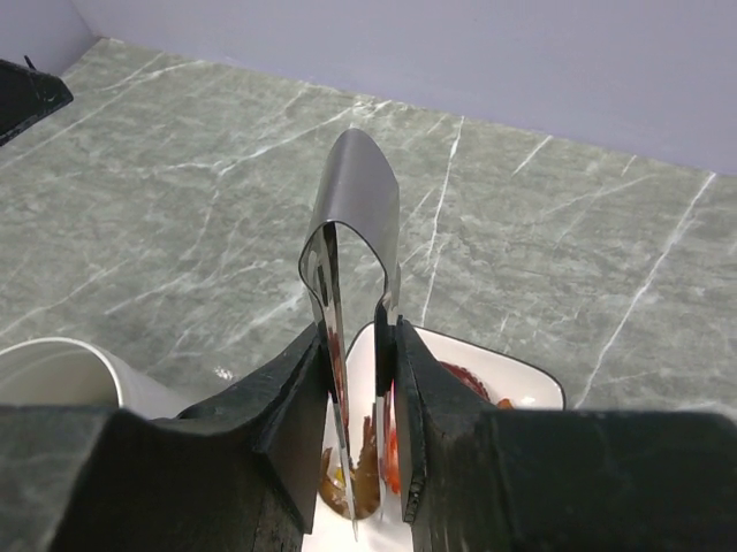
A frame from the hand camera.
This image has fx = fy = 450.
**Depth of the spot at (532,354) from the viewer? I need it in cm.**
35.0 cm.

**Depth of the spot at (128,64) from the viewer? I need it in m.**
0.596 m.

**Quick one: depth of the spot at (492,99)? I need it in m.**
0.459 m.

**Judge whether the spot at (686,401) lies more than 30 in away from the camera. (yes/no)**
No.

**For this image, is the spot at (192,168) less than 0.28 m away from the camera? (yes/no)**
No.

